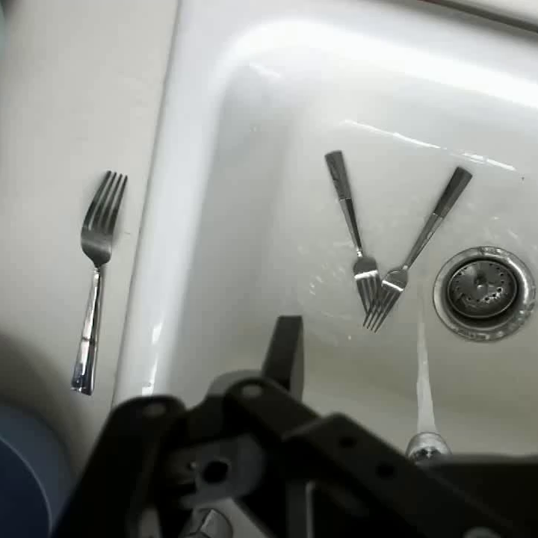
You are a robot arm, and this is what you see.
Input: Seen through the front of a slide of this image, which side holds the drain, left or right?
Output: right
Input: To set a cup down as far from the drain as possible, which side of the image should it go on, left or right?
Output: left
